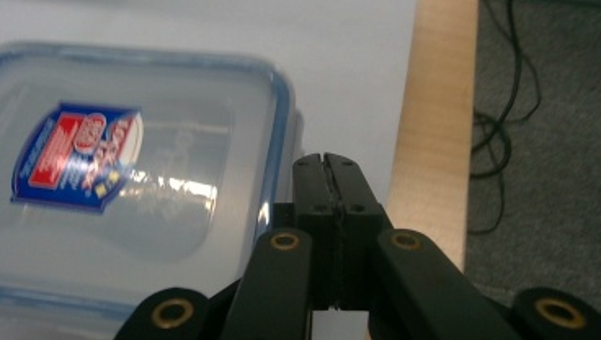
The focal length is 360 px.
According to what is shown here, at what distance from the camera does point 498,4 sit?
117.2 cm

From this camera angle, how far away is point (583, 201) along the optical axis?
0.91 m

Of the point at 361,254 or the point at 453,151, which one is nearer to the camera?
the point at 361,254

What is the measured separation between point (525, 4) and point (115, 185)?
1420 millimetres

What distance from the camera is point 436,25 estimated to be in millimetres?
224

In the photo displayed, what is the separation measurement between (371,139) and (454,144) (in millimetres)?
53

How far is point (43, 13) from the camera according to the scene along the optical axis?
0.689 feet

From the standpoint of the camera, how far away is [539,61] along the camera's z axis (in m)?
1.08

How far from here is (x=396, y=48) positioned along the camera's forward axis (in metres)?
0.19

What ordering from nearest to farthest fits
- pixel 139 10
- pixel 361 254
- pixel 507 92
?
pixel 361 254 < pixel 139 10 < pixel 507 92

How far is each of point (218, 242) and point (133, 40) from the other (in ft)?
0.43

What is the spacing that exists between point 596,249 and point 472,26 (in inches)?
36.40

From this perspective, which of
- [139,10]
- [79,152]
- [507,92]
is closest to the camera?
[79,152]

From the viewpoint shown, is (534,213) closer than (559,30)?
Yes

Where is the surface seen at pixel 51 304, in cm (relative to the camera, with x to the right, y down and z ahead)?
(-10.2, 5.5, 14.2)

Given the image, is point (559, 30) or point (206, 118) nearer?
point (206, 118)

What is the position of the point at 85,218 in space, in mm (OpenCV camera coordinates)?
(-99, 22, 160)

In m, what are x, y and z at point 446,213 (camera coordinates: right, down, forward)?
(0.071, 0.021, 0.175)

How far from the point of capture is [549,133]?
38.95 inches

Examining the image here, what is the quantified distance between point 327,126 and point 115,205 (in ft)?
0.35

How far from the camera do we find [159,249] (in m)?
0.15

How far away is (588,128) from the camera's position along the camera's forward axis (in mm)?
996

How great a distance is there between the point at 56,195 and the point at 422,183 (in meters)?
0.18
